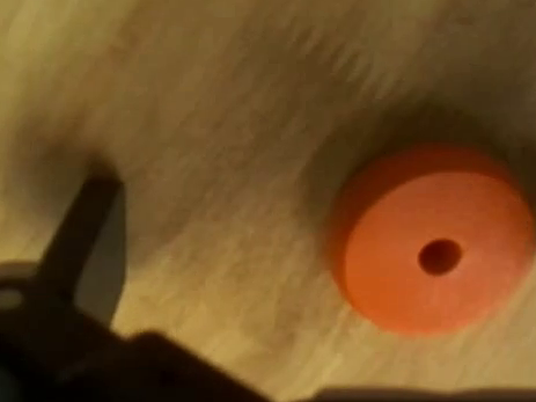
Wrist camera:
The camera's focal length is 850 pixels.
Question: Please work out how wide the orange disc @ x=431, y=220 is. (in centimeters)
Answer: approx. 3.5 centimeters

Question: Depth of the orange disc @ x=431, y=220 from the viewer, in centimeters?
Answer: approx. 14.5 centimeters

